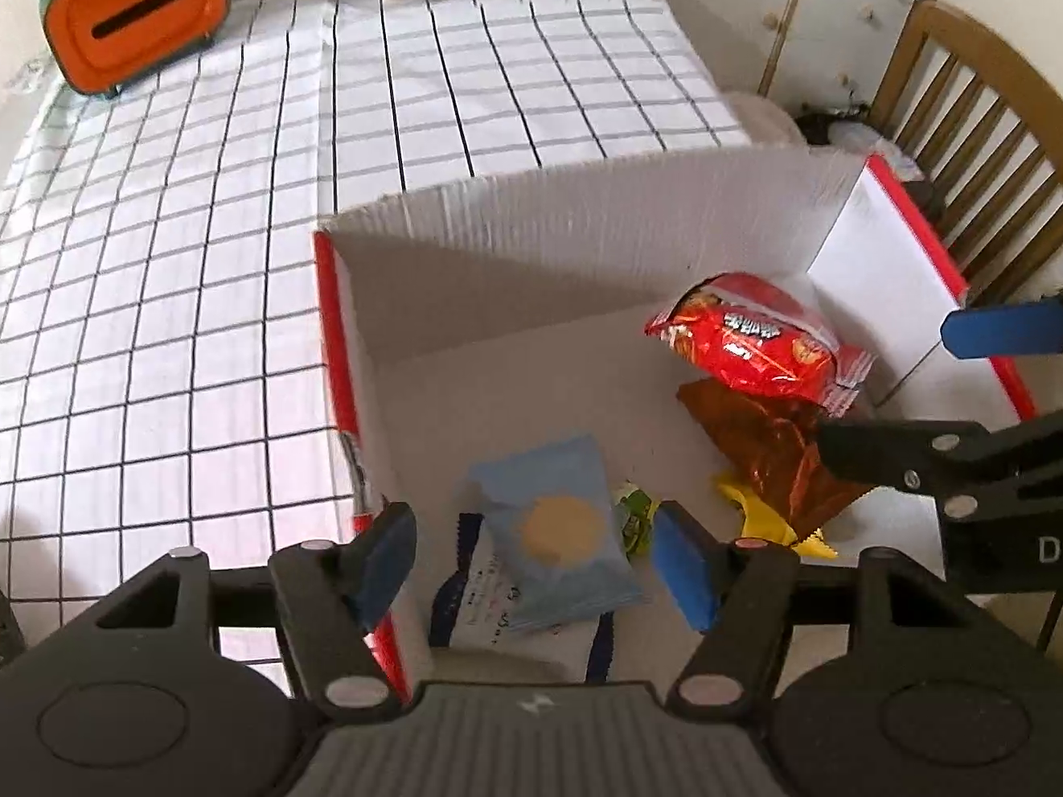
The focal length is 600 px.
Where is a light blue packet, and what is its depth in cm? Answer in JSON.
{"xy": [556, 534], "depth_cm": 24.4}
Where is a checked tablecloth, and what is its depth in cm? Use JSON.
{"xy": [219, 237], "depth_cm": 36.4}
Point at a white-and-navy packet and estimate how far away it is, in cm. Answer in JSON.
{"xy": [478, 615], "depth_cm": 24.2}
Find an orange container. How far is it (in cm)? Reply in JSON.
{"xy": [140, 12], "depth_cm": 40.7}
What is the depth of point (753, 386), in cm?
25.8
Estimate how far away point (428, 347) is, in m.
0.317
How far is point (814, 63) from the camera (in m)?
0.801
